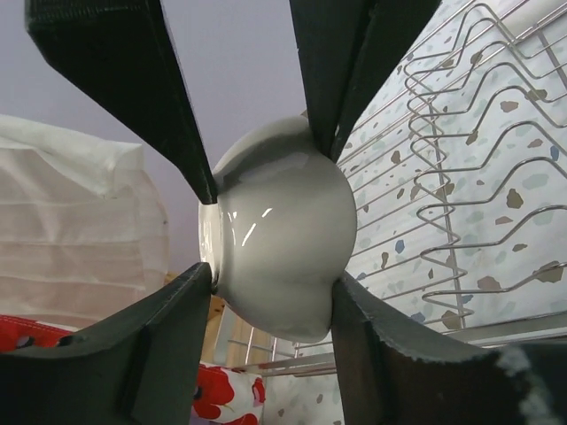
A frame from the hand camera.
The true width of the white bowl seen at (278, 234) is five centimetres.
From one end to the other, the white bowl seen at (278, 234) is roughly eight centimetres.
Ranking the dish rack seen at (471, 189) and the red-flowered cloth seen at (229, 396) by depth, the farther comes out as the dish rack.
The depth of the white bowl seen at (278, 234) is eleven centimetres.
